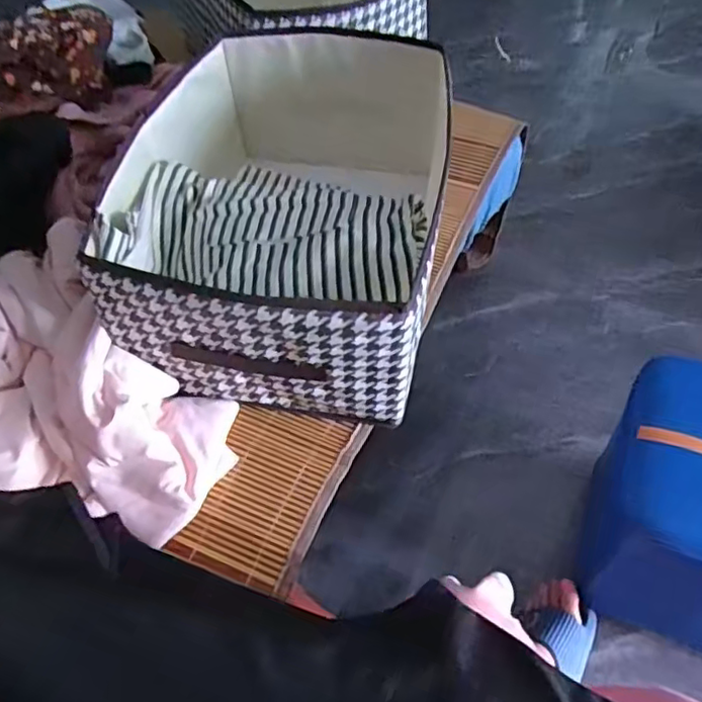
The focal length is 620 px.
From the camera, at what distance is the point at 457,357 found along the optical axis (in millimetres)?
1202

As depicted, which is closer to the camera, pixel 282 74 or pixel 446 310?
pixel 282 74

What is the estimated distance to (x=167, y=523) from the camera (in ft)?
1.778

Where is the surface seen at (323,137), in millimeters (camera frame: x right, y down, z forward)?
(-37, -285, 822)

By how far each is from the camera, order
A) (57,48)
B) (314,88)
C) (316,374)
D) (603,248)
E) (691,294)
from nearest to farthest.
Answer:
1. (316,374)
2. (57,48)
3. (314,88)
4. (691,294)
5. (603,248)

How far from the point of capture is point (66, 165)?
67.8 centimetres

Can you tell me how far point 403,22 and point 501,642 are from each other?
78.6 centimetres

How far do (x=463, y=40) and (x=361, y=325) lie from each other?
7.416ft

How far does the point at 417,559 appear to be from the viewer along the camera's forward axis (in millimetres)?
1028

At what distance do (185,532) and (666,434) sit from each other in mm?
557

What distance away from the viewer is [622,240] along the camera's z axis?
1403 mm

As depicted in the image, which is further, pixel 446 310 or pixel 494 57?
pixel 494 57

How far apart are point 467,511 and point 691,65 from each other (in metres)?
2.225

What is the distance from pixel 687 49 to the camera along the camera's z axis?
2.402 meters

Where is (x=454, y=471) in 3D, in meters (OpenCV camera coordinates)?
(0.183, 0.214, 1.090)

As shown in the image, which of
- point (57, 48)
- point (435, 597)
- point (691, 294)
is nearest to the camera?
point (435, 597)

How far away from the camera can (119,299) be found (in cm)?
54.3

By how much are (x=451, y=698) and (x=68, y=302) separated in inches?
20.08

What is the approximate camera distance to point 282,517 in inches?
22.82

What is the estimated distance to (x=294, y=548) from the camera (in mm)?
557

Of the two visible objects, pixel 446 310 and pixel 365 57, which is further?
pixel 446 310

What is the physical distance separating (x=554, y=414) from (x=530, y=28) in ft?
6.313

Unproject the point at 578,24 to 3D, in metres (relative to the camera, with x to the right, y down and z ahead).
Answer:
(0.922, -1.325, 2.504)
